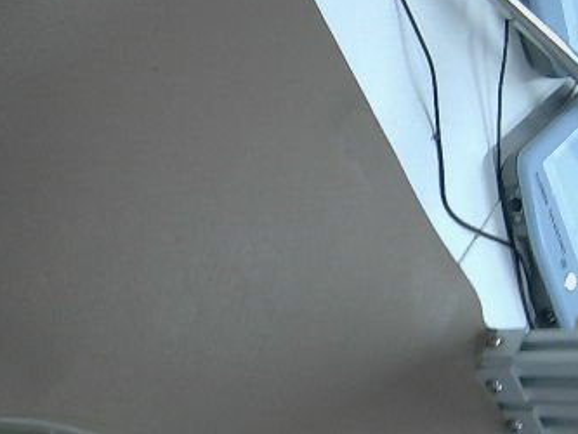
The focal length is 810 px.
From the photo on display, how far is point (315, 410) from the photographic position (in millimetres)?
378

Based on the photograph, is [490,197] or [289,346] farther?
[490,197]

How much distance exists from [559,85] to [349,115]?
0.45 meters

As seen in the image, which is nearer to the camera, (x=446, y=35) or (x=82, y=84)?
(x=82, y=84)

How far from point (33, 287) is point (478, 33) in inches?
21.06

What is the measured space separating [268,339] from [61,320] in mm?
104

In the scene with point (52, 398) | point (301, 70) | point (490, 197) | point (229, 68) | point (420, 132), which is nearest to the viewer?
point (52, 398)

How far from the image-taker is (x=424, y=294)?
44.6cm

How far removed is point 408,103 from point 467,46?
0.357ft

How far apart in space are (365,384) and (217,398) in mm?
95

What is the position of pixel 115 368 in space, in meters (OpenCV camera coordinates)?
(-0.067, 0.059, 0.307)

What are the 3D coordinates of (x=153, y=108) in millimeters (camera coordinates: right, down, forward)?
(-57, -46, 340)

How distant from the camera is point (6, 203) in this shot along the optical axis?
287 millimetres

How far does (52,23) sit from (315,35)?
0.482 ft

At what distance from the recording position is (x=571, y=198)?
2.443ft

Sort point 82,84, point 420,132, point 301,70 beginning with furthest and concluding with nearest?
point 420,132 > point 301,70 > point 82,84

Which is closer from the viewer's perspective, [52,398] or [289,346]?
[52,398]

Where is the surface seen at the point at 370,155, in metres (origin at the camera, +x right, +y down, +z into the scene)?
(0.043, -0.032, 0.432)

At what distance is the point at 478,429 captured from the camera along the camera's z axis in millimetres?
461

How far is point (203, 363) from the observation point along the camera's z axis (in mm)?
337

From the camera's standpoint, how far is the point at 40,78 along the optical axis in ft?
1.00

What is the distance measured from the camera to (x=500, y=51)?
0.74 meters

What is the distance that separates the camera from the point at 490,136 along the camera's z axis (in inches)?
28.04
